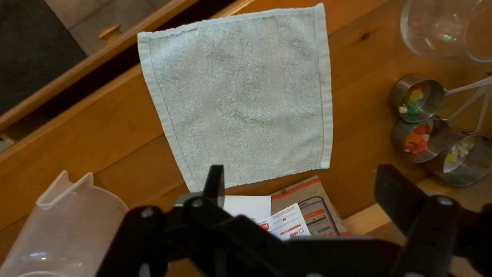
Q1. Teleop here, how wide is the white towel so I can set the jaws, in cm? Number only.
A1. 23.3

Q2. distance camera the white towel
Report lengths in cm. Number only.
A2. 37.2

